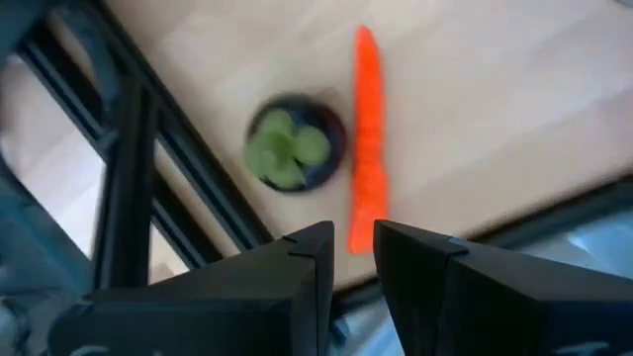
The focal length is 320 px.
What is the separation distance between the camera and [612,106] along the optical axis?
0.584ft

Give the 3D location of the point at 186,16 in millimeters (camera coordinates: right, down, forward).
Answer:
(-96, -118, 228)

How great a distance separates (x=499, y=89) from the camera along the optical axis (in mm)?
189

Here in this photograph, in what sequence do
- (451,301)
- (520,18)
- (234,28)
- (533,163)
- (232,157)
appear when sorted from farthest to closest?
(232,157) > (234,28) > (533,163) > (520,18) > (451,301)

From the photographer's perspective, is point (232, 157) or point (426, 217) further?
point (232, 157)

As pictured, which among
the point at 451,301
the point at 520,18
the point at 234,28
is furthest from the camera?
the point at 234,28

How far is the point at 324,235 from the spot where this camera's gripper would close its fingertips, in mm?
23

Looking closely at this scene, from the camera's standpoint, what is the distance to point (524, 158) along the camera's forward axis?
0.655 feet

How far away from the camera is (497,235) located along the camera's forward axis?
0.217m

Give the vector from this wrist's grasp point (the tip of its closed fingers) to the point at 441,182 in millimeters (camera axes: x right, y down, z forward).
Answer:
(72, -18, 107)

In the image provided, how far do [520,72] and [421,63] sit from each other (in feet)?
0.184

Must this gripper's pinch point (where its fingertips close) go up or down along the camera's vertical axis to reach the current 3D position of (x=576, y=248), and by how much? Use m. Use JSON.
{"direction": "down", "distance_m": 0.026}

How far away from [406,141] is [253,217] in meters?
0.129

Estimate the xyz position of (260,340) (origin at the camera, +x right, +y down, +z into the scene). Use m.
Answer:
(-0.007, 0.018, 0.037)

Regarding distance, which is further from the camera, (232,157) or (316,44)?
(232,157)

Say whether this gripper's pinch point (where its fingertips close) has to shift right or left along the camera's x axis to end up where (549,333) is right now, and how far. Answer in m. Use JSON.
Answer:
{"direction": "right", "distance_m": 0.017}

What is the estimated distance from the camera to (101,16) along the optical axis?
214mm

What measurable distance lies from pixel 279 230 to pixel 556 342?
226 millimetres

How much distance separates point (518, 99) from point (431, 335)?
0.575ft

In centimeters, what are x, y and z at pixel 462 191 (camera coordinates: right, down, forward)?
(9.6, 0.7, 21.4)

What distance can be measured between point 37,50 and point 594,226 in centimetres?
39.7

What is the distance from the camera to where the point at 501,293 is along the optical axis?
0.155ft

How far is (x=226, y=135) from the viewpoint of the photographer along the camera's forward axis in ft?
0.808

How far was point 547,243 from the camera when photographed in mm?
211

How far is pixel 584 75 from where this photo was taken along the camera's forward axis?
177 mm

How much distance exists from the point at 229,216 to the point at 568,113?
23.2 centimetres

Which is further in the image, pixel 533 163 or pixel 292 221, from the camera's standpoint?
pixel 292 221
